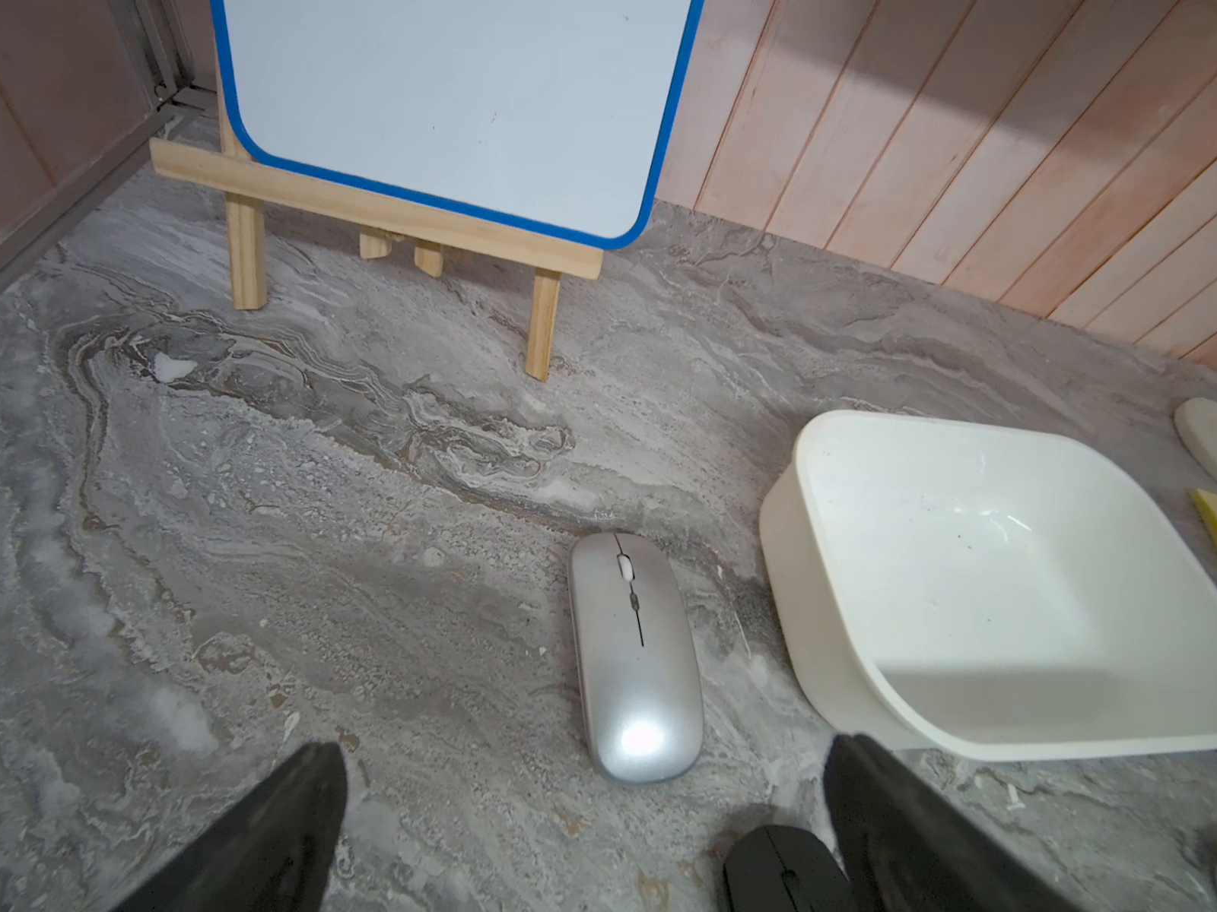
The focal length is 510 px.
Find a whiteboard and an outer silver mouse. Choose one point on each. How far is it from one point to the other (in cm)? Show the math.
Whiteboard: pixel (500, 109), depth ≈ 24.5 cm
Outer silver mouse: pixel (631, 625), depth ≈ 23.5 cm
Difference across the image ≈ 23.7 cm
Depth difference = 24.5 - 23.5 = 1.0 cm
Distance = √(difference across the image² + depth difference²) = √(23.7² + 1.0²) = 23.7 cm
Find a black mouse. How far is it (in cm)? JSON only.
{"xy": [783, 872], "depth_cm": 20.2}
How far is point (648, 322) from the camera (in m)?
0.387
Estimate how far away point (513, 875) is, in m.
0.198
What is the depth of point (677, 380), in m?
0.361
